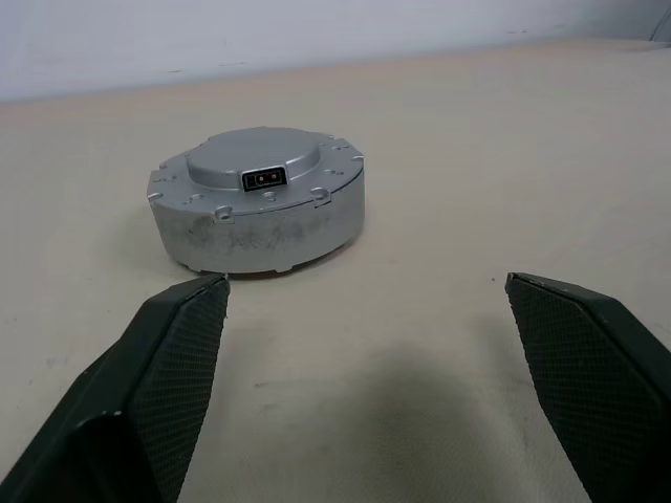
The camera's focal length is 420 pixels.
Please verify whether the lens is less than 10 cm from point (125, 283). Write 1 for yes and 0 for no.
0
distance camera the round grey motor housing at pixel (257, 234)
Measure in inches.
5.7 in
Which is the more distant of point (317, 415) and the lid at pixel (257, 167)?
the lid at pixel (257, 167)
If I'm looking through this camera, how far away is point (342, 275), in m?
0.159 m
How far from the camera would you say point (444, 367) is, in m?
0.116 m
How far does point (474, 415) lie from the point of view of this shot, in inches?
4.1 in
